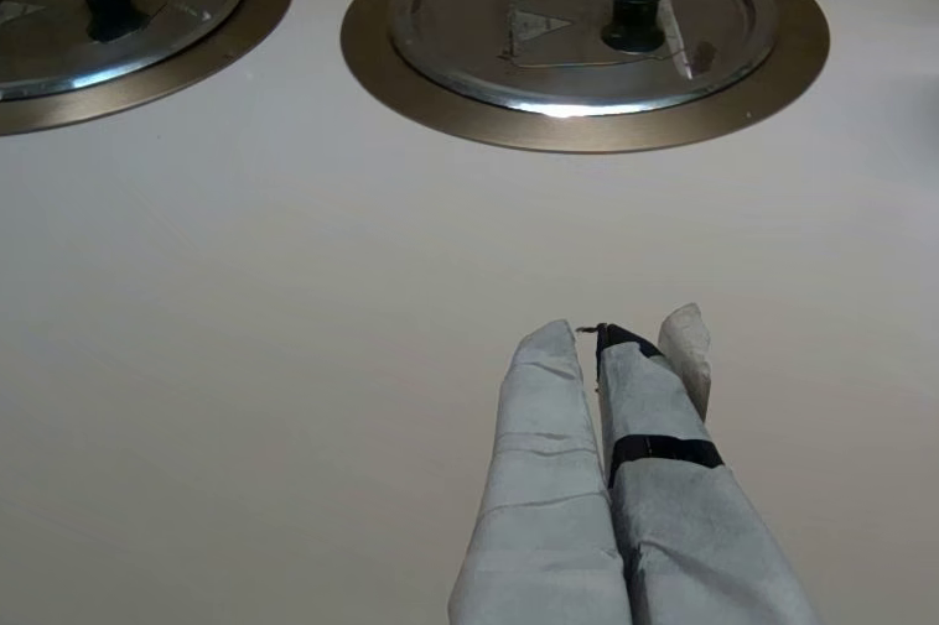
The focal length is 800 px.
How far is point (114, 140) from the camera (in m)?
0.400
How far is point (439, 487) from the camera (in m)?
0.271
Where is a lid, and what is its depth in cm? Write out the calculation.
Position in the image: (565, 26)
Edges: (390, 26), (776, 26)
Apparent size = 776 − 390 = 386 px
Physical size ≈ 22.6 cm
Distance from the camera = focal length × physical size / apparent size = 800 × 22.6 / 386 = 46.8 cm
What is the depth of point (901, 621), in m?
0.241
